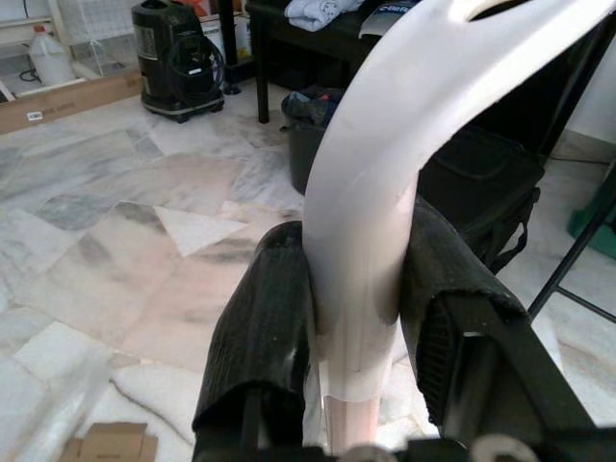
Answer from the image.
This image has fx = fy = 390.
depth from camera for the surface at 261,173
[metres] 1.314 metres
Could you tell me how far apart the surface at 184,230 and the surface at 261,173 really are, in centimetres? 35.2 centimetres
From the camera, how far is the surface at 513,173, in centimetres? 96.6 centimetres
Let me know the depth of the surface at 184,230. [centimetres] 108.9 centimetres
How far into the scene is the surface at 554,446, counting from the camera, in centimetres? 7.7 centimetres
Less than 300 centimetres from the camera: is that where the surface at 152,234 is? yes
